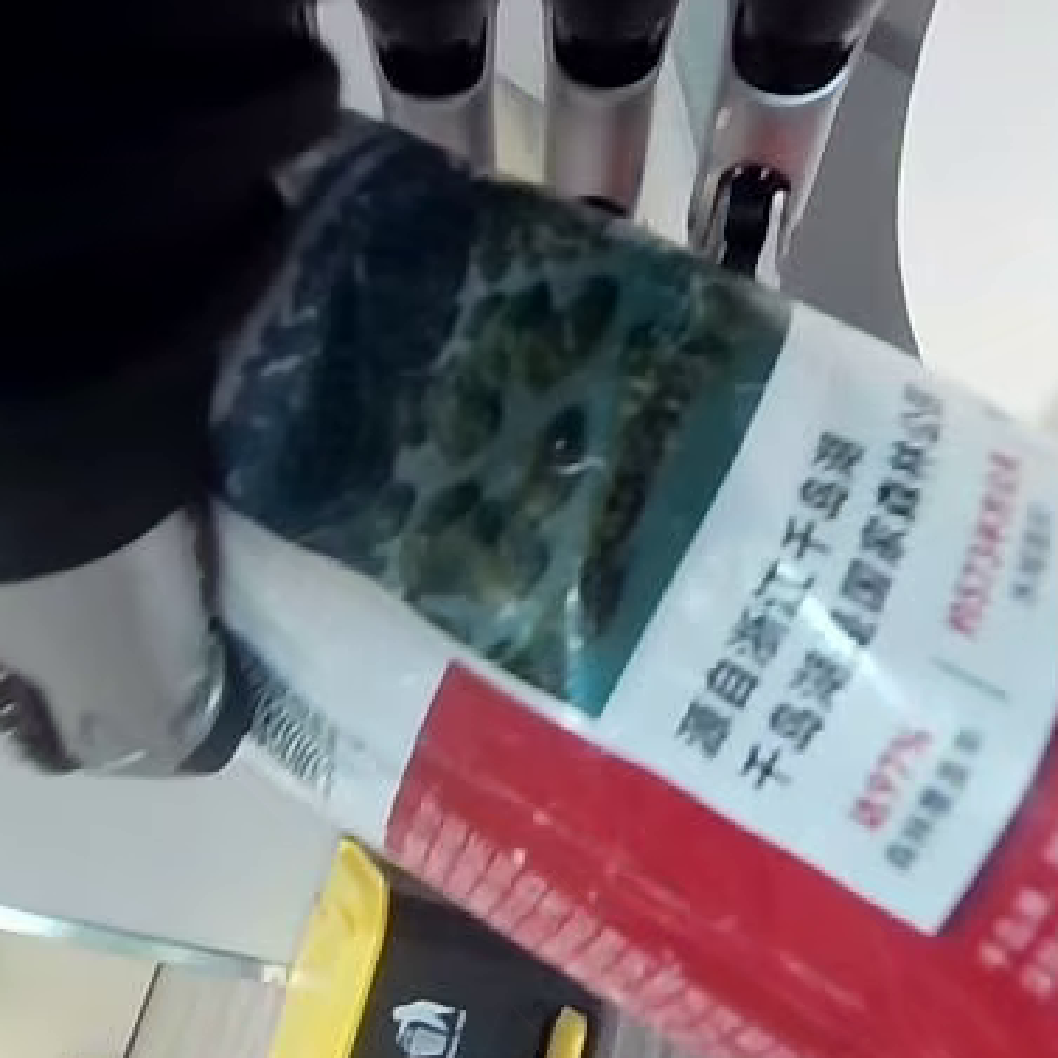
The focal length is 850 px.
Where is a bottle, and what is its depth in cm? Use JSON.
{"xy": [862, 731], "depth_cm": 6.9}
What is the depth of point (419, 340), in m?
0.08
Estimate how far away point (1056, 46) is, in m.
0.25
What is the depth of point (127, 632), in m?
0.07
